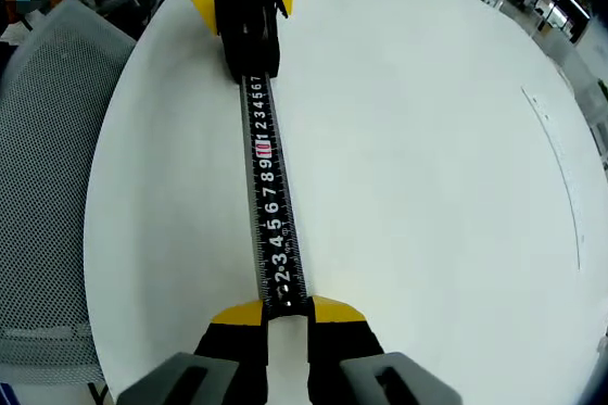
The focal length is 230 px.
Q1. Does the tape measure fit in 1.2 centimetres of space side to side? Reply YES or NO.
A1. NO

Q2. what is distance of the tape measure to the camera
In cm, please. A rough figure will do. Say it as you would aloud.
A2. thirteen centimetres

